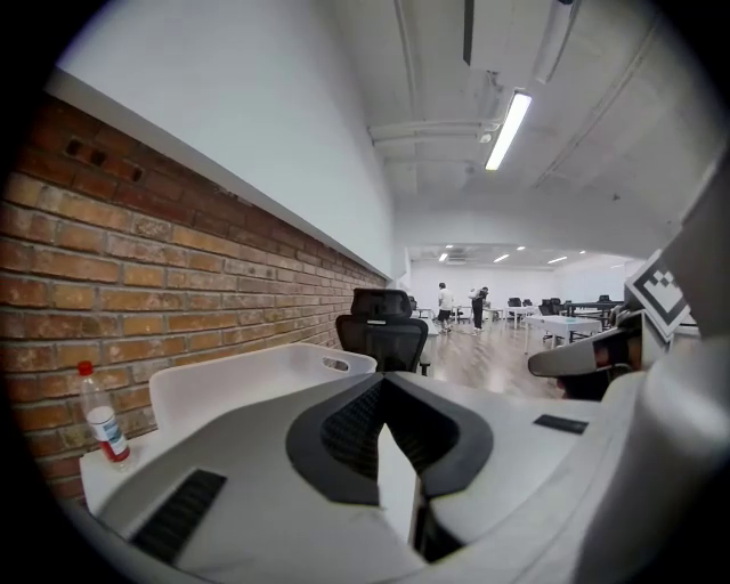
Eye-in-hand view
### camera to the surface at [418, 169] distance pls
~224.3 cm

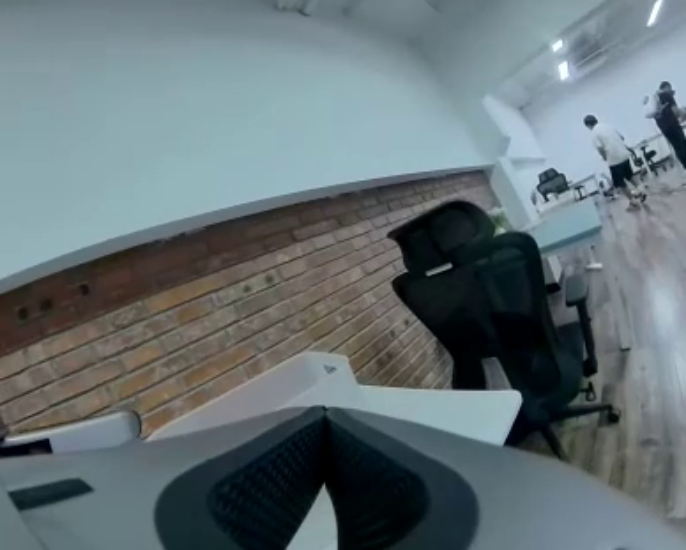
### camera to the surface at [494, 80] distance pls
~193.0 cm

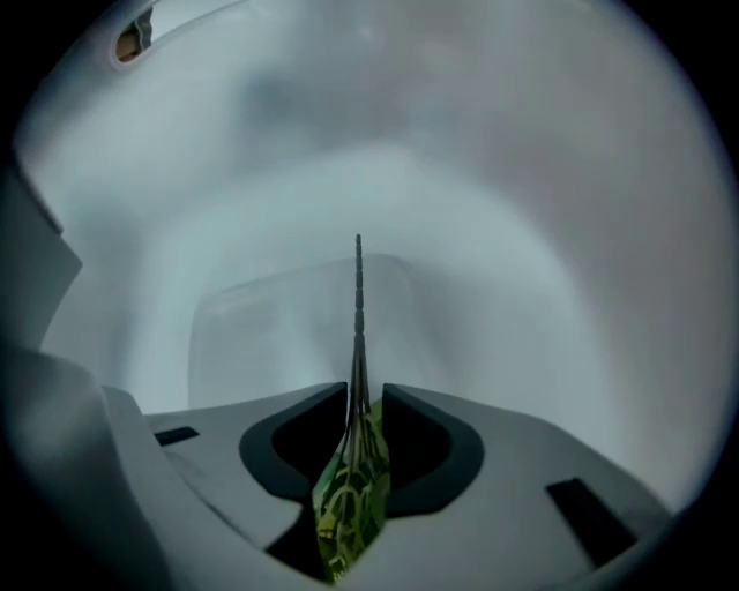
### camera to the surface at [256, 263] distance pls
~17.1 cm

